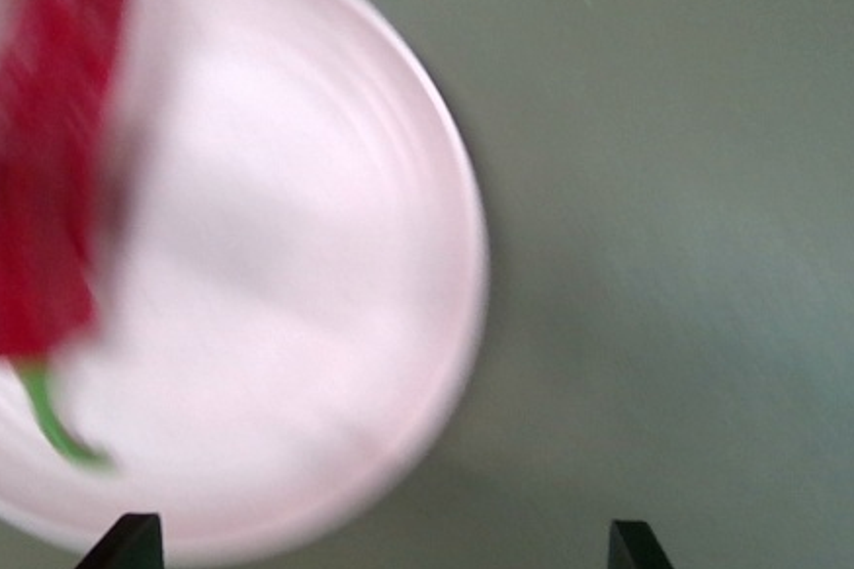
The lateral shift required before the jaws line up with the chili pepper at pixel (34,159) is 9.4 centimetres to the left.
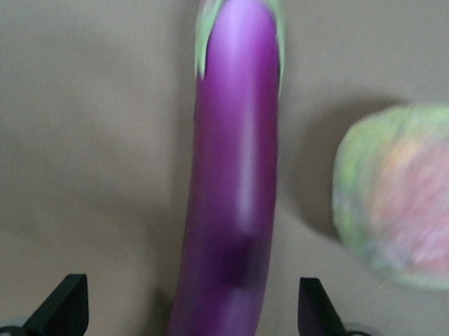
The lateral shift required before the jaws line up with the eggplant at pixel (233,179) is 1.6 centimetres to the right.
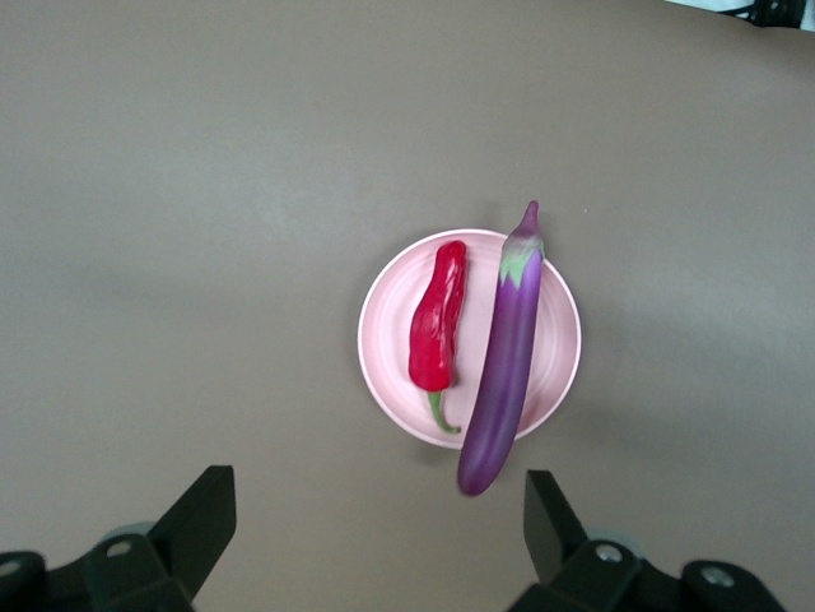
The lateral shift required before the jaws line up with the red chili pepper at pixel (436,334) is 3.1 centimetres to the right.
